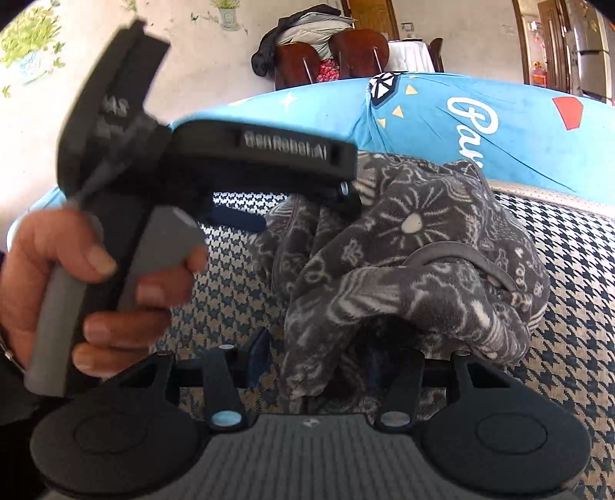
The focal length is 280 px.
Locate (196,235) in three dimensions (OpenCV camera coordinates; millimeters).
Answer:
(-63, -17, 151)

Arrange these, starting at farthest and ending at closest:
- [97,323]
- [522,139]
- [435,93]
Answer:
[435,93] → [522,139] → [97,323]

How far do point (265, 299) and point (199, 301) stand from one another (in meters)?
0.086

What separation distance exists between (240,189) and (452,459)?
13.1cm

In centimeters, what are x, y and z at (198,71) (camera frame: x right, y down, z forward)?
(-62.2, -109.1, 123.3)

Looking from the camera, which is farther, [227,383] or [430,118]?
[430,118]

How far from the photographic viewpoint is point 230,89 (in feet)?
4.809

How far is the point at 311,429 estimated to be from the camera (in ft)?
0.177

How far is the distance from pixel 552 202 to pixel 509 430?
17.02 inches

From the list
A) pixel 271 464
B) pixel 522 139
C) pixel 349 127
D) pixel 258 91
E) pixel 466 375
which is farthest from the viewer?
pixel 258 91

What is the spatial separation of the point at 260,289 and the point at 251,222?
0.093 metres

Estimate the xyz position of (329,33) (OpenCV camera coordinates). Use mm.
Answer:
(113, -1367, 1259)

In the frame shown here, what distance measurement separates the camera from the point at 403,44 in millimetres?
1394

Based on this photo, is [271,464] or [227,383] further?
[227,383]

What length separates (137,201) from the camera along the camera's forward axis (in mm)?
118

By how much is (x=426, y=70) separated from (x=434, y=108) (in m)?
1.601

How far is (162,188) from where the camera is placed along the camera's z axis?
4.67 inches

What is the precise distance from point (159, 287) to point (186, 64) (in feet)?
5.327

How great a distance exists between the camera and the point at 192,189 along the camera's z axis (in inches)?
5.05

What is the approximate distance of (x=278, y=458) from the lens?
45 mm

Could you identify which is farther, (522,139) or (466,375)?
(522,139)

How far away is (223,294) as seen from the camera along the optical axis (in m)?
0.323

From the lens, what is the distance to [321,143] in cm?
11.4
